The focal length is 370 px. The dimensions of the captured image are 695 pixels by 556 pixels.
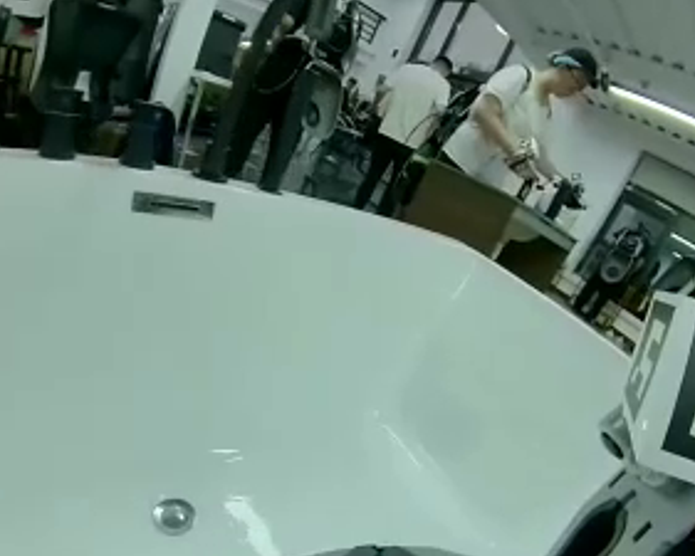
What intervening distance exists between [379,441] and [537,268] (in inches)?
55.46

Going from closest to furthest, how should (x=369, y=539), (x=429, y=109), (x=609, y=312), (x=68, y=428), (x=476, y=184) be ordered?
1. (x=68, y=428)
2. (x=369, y=539)
3. (x=476, y=184)
4. (x=429, y=109)
5. (x=609, y=312)

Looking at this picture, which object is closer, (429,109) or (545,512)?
(545,512)

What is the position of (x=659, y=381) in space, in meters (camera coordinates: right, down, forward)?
(0.110, 0.031, 0.103)

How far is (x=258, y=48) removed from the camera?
0.46 metres

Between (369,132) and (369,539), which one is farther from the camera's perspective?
(369,132)

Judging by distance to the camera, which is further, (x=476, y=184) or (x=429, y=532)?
(x=476, y=184)

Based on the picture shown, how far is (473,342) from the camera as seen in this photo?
2.689 ft

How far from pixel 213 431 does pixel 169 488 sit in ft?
0.40

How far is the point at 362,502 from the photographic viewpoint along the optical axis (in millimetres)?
620

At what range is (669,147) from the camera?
13.332 ft

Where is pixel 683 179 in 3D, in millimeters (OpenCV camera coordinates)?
(4477, -1617, 4096)

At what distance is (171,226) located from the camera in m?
0.48

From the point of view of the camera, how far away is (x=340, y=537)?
538mm

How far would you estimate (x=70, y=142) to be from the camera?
1.323 ft

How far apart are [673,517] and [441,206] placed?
1.45 meters

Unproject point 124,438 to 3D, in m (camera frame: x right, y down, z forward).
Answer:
(-0.347, 0.229, 0.492)

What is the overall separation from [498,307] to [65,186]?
2.678 ft

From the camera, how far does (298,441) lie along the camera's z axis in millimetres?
684

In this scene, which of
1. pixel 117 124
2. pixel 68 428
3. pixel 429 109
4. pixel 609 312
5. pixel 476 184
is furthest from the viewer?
pixel 609 312

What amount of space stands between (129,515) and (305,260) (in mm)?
482

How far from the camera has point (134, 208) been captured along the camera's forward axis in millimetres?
445

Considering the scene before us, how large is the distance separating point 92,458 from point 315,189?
2827mm
